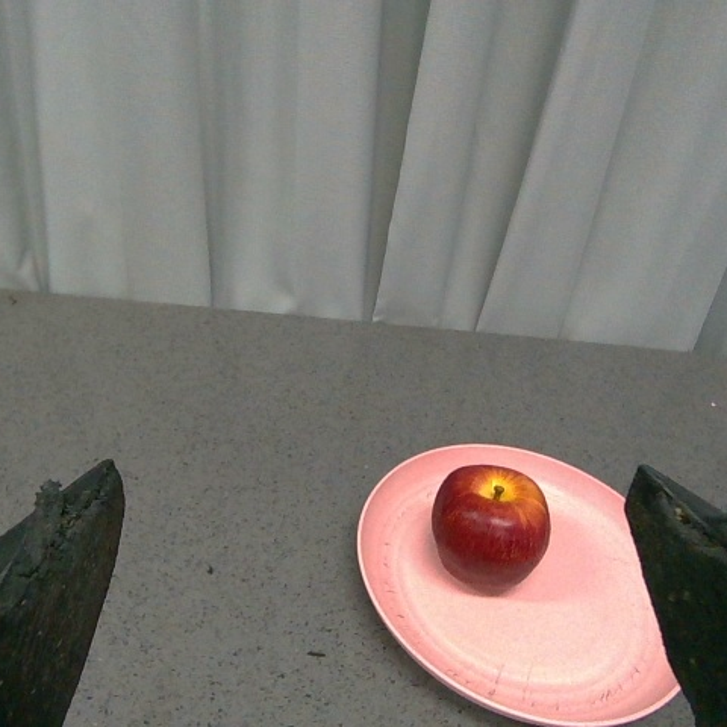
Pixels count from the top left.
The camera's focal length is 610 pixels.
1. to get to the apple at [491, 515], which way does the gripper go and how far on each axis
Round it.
10 cm to the right, 20 cm down, 21 cm forward
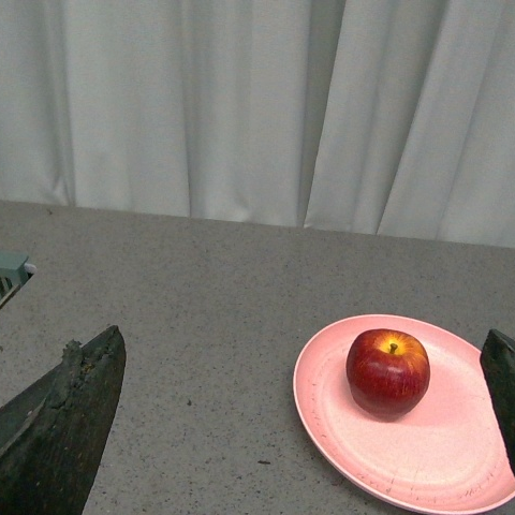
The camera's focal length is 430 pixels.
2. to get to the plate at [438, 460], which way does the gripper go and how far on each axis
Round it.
15 cm to the right, 28 cm down, 16 cm forward
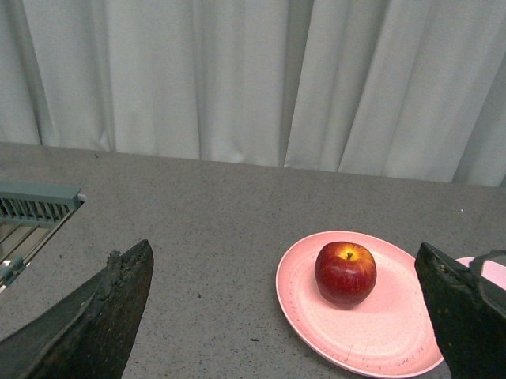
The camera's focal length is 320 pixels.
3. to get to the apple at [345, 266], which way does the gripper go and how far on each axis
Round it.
10 cm to the right, 20 cm down, 21 cm forward
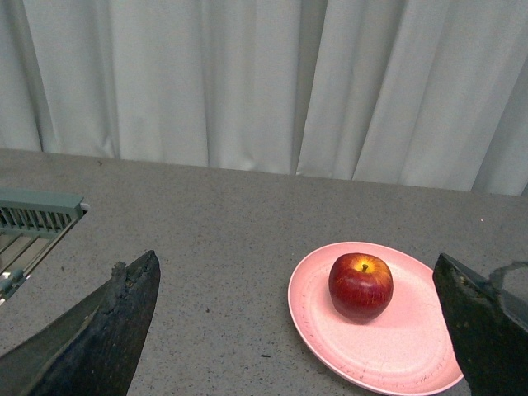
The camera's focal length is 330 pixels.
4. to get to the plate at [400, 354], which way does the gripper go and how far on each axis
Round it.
15 cm to the right, 28 cm down, 16 cm forward
